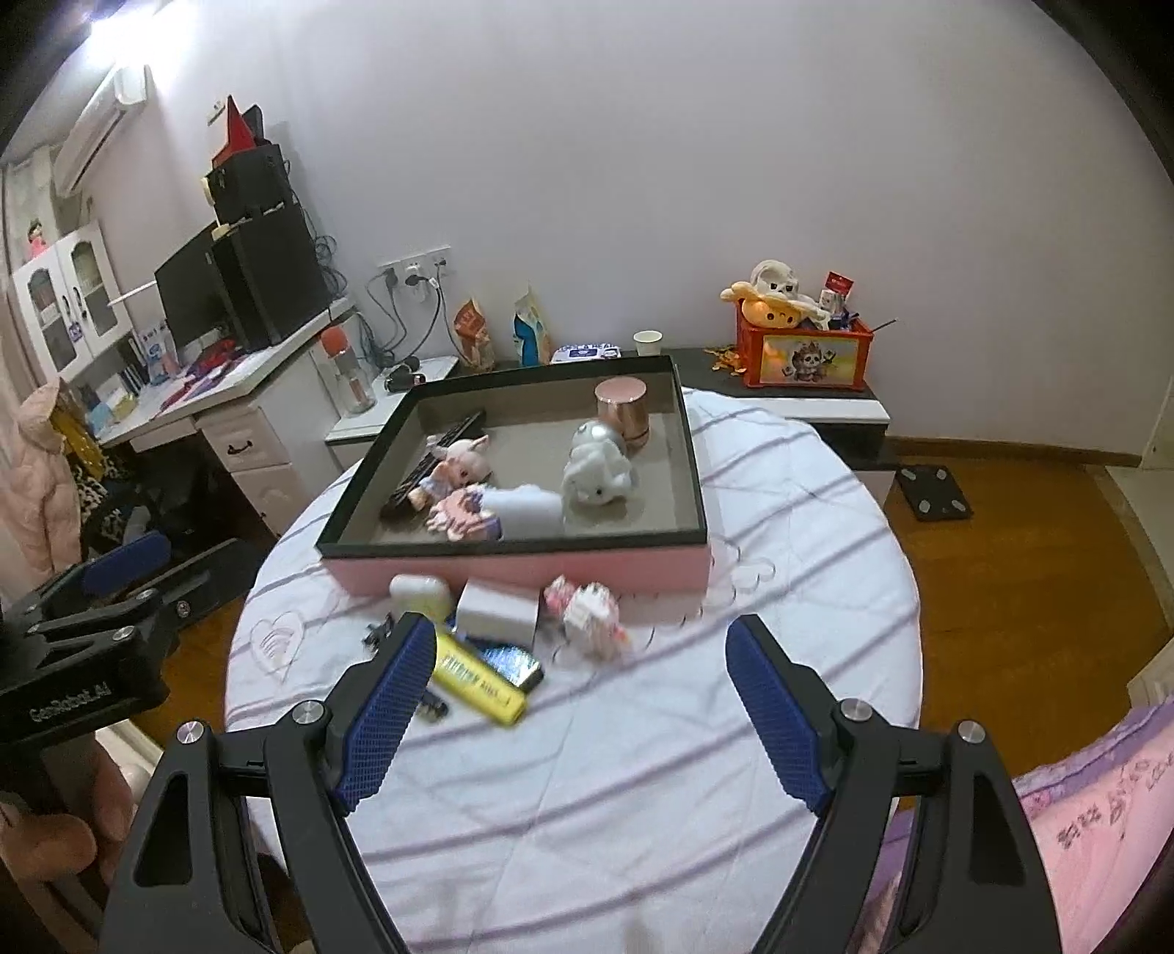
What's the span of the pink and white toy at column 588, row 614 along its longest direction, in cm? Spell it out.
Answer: six centimetres
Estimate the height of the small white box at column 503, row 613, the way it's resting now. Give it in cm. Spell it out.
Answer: four centimetres
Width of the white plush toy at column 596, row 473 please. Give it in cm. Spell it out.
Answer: five centimetres
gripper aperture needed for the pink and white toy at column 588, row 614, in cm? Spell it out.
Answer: four centimetres
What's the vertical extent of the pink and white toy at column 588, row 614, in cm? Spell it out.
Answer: four centimetres
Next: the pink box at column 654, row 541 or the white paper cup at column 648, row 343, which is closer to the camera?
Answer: the pink box
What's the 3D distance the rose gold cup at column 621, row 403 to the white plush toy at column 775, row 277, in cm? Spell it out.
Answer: seventy-five centimetres
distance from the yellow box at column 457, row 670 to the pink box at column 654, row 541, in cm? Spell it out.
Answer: fifteen centimetres
